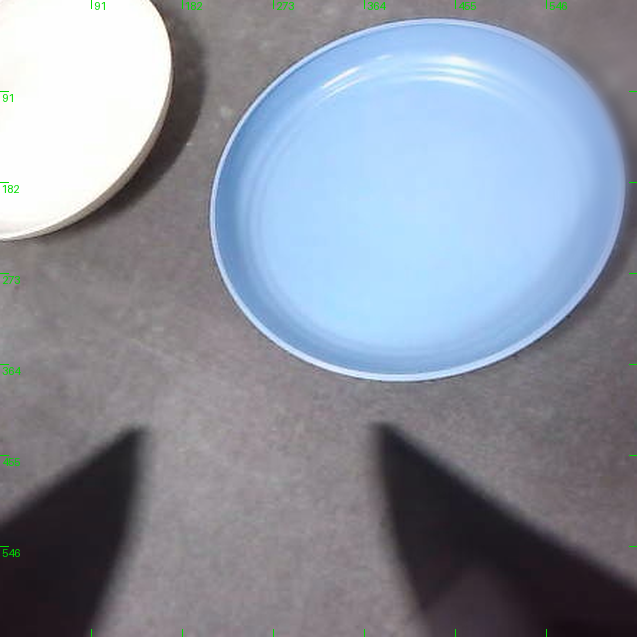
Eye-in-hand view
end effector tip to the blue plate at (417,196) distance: 24.7 cm
